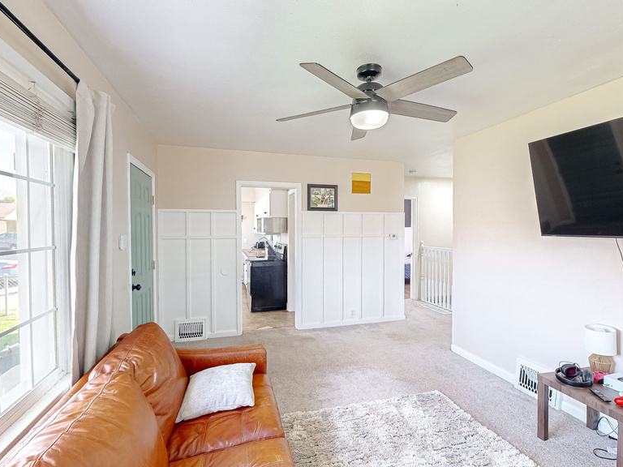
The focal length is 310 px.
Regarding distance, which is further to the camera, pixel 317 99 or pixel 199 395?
pixel 317 99

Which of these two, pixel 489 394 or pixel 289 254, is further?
pixel 289 254

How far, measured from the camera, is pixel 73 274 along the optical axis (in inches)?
58.7

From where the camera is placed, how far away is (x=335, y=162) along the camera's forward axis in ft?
14.8

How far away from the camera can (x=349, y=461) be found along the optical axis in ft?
6.07

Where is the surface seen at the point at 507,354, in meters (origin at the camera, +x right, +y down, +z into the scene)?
(1.85, 1.14, 2.92)

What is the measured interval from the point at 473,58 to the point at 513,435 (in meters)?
2.47

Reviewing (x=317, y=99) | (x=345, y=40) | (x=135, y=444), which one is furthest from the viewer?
(x=317, y=99)

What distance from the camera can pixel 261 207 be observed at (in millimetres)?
6657

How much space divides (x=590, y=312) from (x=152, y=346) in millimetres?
2984

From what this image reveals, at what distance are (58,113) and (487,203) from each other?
3394mm

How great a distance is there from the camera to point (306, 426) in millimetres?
2187

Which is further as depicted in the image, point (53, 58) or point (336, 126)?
point (336, 126)

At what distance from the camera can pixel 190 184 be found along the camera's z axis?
3.97 m

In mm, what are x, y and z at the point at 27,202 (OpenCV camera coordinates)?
(-1263, -140, 1389)

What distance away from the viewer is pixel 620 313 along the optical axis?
6.86ft

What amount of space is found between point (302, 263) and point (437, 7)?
133 inches

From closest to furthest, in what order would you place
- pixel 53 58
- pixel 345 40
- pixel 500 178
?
pixel 53 58 → pixel 345 40 → pixel 500 178

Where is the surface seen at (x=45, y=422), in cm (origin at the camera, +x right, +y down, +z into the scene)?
(-89, 63, 104)

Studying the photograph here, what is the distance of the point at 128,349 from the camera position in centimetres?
161

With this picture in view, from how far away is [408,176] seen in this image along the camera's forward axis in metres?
6.16

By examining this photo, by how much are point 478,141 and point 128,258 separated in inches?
138

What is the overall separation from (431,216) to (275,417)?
5501mm
